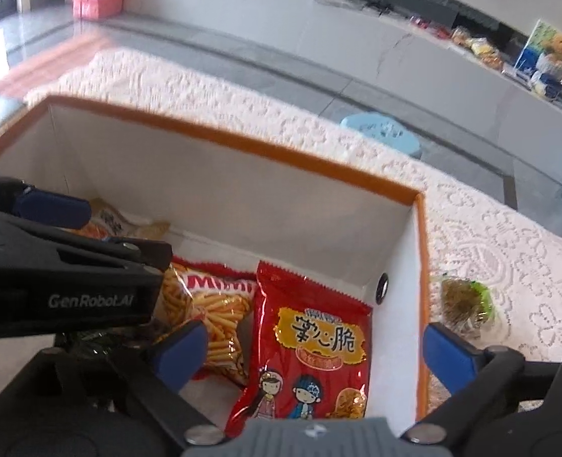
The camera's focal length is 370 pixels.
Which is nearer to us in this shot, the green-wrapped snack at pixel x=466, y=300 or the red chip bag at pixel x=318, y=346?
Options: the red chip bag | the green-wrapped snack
the red chip bag
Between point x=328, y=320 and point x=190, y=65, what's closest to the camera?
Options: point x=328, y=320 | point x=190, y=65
point x=328, y=320
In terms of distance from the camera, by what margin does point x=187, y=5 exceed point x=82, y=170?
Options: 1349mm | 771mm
1349mm
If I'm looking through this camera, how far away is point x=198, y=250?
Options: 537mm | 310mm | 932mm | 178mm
310mm
